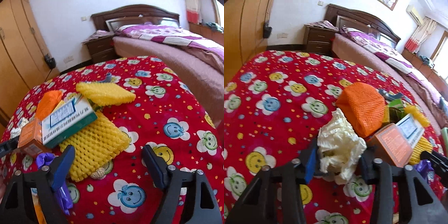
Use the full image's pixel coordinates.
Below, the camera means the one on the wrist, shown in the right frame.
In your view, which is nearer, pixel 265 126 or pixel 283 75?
pixel 265 126

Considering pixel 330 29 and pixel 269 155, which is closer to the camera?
pixel 269 155

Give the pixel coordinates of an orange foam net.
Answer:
(362, 110)

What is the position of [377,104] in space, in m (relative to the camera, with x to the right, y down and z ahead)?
(0.062, -0.011, 0.151)

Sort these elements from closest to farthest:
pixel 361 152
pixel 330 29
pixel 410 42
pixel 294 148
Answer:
pixel 361 152 < pixel 294 148 < pixel 330 29 < pixel 410 42

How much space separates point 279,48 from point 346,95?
1906mm

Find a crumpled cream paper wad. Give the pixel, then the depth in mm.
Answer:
(341, 146), 91 mm

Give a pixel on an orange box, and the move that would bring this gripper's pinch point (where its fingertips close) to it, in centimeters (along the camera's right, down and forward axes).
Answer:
(393, 144), offset (5.7, -0.3, -3.4)

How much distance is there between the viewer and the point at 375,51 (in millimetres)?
1041

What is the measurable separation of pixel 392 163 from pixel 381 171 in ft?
0.102

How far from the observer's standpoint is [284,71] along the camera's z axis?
0.639 ft

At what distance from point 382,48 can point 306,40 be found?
1.236 meters

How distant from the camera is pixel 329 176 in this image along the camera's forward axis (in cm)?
10.0

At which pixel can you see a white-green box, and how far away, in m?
(410, 129), 0.135 m

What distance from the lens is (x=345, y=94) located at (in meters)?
0.157

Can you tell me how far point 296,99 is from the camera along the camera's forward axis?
157 millimetres

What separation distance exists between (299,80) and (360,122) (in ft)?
0.447

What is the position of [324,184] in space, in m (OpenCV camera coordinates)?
(-0.013, 0.076, 0.092)

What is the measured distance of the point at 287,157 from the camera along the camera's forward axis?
10.0cm

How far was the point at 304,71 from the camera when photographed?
0.697 ft

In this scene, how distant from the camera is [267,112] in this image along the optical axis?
12.7cm

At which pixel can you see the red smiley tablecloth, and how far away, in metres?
(270, 103), 0.137 metres
